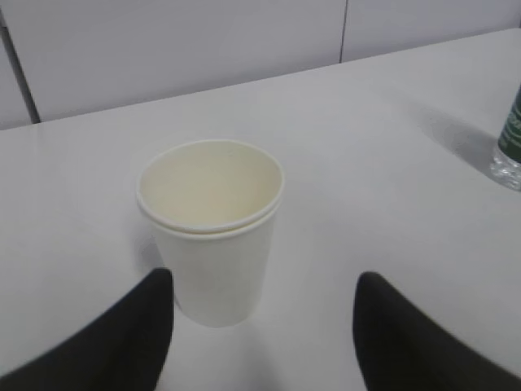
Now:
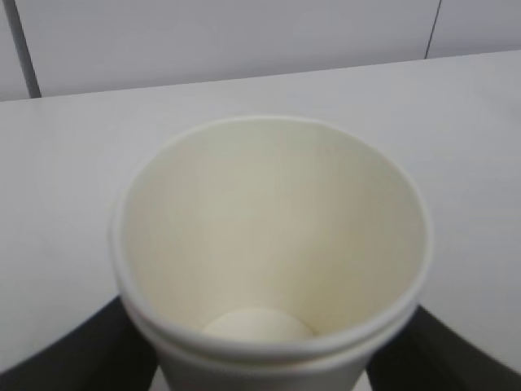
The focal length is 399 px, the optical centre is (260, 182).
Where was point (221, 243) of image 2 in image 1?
[193, 204]
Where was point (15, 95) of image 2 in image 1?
[18, 123]
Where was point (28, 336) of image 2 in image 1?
[85, 271]
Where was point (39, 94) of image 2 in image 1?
[39, 119]
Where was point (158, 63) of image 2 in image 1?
[128, 84]
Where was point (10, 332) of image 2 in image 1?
[74, 271]
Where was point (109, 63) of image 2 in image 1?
[90, 88]
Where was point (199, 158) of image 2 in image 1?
[178, 159]
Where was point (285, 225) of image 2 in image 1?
[227, 190]
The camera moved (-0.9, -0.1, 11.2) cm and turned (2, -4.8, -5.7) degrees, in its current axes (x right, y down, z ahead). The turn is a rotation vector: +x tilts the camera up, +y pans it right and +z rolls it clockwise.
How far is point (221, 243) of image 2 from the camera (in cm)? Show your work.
In image 1: (193, 204)
Lens distortion: small
Without the rotation = (193, 204) rotated by (-2, 4.8, 5.7) degrees = (224, 213)
Disparity in y = 213 - 243 = -30 px
Pixels from centre = 213 - 182 = 31 px
Depth = (focal length * move down - pixels from centre * move ahead) / disparity = (399 * (-0.1) - 31 * 11.2) / (-30) = (-39.9 - 347.2) / (-30) = -387.1 / (-30) = 12.9 cm
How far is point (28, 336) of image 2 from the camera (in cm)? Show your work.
In image 1: (85, 271)
Lens distortion: small
Without the rotation = (85, 271) rotated by (-2, 4.8, 5.7) degrees = (114, 267)
Disparity in x = 114 - 28 = 86 px
Pixels from centre = 114 - 260 = -146 px
Depth = (focal length * move right - pixels from centre * move ahead) / disparity = (399 * (-0.9) - (-146) * 11.2) / 86 = (-359.1 - (-1635.2)) / 86 = 1276.1 / 86 = 14.8 cm
